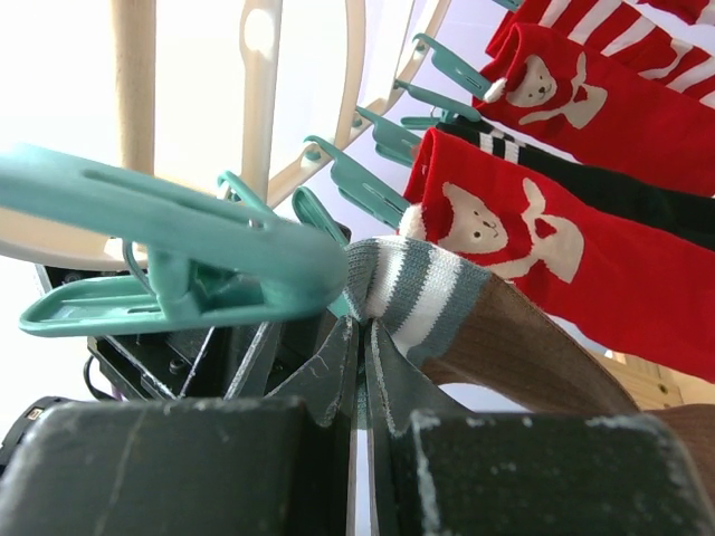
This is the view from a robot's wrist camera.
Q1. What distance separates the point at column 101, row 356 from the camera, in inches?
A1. That's 8.1 inches.

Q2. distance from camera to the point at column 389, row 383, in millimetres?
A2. 88 millimetres from the camera.

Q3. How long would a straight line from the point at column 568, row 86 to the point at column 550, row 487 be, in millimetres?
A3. They're about 353 millimetres apart.

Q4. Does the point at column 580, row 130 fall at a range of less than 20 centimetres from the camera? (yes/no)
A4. No.

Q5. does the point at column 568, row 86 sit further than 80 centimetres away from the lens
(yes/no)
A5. No.

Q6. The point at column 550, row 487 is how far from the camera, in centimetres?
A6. It's 3.0 centimetres away.

